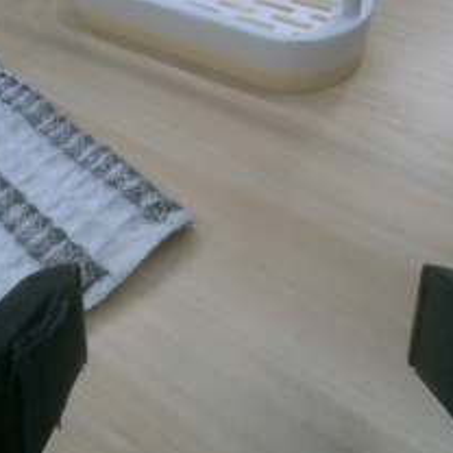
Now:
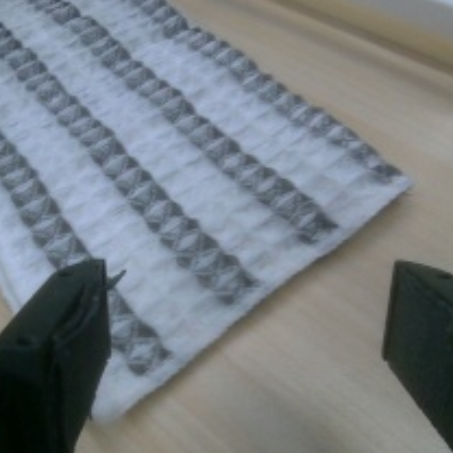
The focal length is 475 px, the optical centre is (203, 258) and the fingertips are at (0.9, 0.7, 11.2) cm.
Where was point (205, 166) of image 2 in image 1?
out of view
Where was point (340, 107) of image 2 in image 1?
[142, 142]
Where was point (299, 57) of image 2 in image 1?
[111, 93]
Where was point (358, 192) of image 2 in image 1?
[130, 234]
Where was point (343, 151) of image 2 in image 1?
[116, 192]
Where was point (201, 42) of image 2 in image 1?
[3, 88]
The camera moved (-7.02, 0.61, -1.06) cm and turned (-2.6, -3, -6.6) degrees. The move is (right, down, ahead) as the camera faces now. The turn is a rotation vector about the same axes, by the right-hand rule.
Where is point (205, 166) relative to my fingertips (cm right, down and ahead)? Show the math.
In image 1: out of view, so can't triangulate
Depth ≈ 19.2 cm
Right of the camera = (x − centre x) × depth ÷ focal length = (205 − 203) × 19.2 ÷ 475 = 0.1 cm
Down from the camera = (y − centre y) × depth ÷ focal length = (166 − 258) × 19.2 ÷ 475 = -3.7 cm
From the fingertips = (right, down, depth) − fingertips = (0.1, -3.7, 19.2) − (0.9, 0.7, 11.2) = (-0.8, -4.4, 8.0) cm
Would closing now pinch that exact spot? no
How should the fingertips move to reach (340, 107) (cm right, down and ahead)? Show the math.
In image 1: (142, 142)
Lens distortion: small
Without the rotation = (142, 142) rotated by (2.6, 3, 6.6) degrees = (182, 115)
Parallax in x = 182 − 340 = -158 px
Pixels from centre = 182 − 203 = -21 px
Depth = (focal length × move right − pixels from centre × move ahead) ÷ parallax = (475 × (-7.02) − (-21) × (-1.06)) ÷ (-158) = (-3334.5 − 22.26) ÷ (-158) = -3356.76 ÷ (-158) = 21.2 cm
Right of the camera = (x − centre x) × depth ÷ focal length = (340 − 203) × 21.2 ÷ 475 = 6.1 cm
Down from the camera = (y − centre y) × depth ÷ focal length = (107 − 258) × 21.2 ÷ 475 = -6.7 cm
From the fingertips = (right, down, depth) − fingertips = (6.1, -6.7, 21.2) − (0.9, 0.7, 11.2) = (5.2, -7.4, 10.0) cm
Would closing now pinch that exact spot? no
